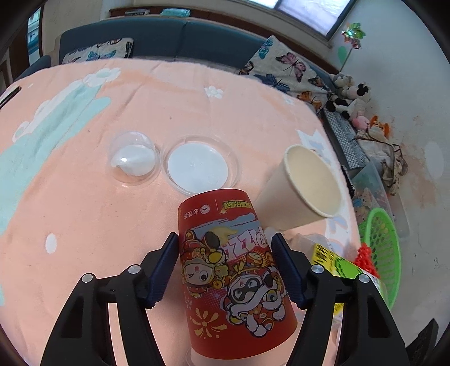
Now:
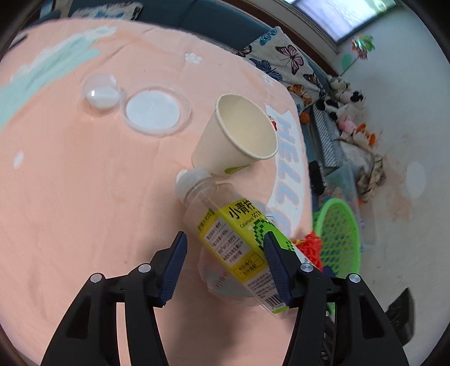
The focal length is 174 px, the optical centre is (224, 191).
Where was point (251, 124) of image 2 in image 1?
[311, 173]
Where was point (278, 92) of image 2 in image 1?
[302, 111]
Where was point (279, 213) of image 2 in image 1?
[334, 242]
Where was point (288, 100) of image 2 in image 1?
[312, 118]
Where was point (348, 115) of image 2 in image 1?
[359, 111]
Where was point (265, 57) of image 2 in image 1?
[268, 70]
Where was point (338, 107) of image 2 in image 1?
[347, 104]
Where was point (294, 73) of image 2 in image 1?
[299, 80]
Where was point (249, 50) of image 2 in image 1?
[251, 66]
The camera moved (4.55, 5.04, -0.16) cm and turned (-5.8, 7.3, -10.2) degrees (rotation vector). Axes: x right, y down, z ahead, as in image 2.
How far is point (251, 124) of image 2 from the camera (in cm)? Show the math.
Same point in image 1: (311, 173)
Lens distortion: too large to triangulate
Estimated depth ≈ 17.8 cm
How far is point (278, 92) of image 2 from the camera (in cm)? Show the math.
Same point in image 1: (302, 111)
Lens distortion: too large to triangulate
Estimated depth ≈ 39.3 cm
